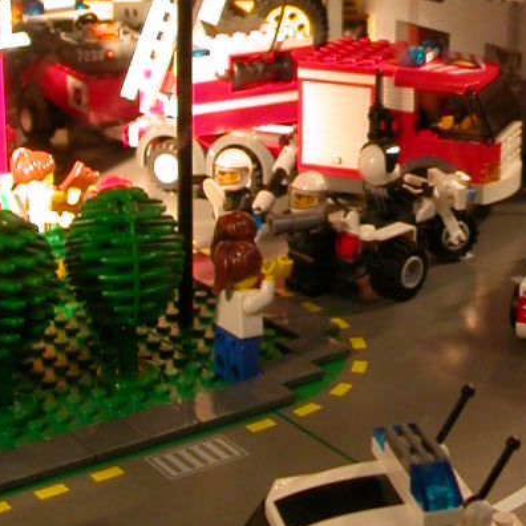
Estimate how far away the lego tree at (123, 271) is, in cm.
42.8
